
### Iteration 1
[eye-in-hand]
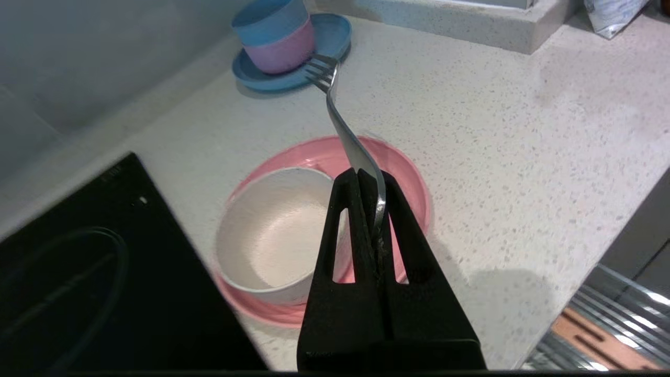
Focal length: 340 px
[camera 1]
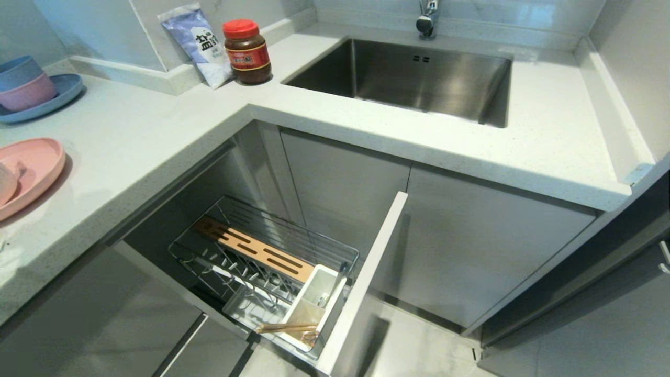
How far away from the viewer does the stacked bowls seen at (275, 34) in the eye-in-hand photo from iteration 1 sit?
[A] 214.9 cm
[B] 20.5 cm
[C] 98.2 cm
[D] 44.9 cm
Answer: D

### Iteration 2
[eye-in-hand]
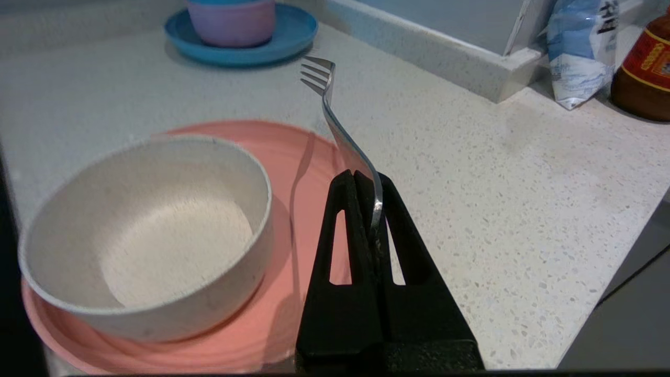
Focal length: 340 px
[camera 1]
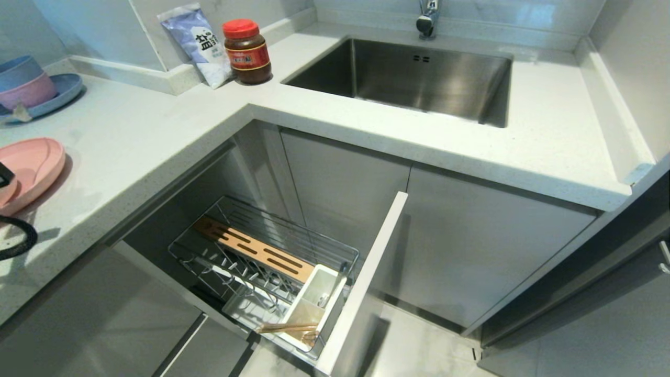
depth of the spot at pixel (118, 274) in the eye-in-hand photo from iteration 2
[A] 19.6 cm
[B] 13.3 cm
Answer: A
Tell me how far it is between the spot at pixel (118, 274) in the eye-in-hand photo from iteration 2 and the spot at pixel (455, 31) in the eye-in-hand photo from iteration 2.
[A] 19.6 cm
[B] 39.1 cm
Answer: B
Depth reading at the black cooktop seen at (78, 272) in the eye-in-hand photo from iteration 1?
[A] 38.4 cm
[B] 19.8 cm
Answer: A
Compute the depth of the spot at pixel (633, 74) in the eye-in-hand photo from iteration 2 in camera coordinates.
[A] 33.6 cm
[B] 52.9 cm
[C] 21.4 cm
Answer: A
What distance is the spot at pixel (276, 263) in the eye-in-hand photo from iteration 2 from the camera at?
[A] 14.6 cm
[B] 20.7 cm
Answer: B
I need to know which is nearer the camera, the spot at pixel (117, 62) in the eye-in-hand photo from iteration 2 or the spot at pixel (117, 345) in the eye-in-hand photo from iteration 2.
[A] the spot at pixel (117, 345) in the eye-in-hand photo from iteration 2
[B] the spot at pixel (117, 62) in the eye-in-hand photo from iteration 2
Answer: A
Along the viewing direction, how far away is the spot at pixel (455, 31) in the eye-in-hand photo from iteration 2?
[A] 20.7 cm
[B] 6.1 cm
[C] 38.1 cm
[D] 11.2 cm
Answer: C
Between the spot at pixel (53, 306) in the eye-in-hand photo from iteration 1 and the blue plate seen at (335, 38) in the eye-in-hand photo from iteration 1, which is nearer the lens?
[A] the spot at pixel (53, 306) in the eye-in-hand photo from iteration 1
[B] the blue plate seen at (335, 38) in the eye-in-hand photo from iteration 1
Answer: A
